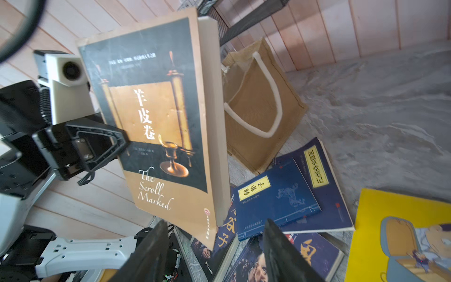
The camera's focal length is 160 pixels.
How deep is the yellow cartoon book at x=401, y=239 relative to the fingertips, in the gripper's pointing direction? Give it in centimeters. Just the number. 8.0
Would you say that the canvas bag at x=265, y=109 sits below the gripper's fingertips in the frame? nope
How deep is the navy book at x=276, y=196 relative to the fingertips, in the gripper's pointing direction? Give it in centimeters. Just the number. 21.3
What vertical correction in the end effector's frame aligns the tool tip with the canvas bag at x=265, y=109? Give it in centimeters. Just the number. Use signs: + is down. 3.1
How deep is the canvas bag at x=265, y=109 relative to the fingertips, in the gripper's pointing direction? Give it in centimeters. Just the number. 34.1
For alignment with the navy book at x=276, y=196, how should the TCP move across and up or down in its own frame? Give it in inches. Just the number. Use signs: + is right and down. 5.4, 7.4
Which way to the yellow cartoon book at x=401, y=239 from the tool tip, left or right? right
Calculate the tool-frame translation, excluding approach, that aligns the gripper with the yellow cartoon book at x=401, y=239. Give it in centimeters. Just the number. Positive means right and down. 26.0, 12.9
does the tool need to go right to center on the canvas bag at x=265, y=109 yep
